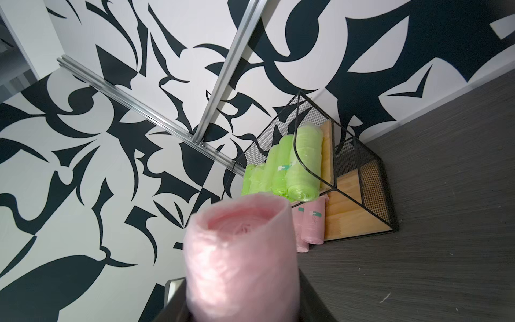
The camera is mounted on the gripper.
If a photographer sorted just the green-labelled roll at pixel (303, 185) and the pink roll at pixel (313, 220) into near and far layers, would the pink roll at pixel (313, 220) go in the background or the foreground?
The background.
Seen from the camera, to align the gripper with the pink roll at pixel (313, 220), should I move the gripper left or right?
Right.
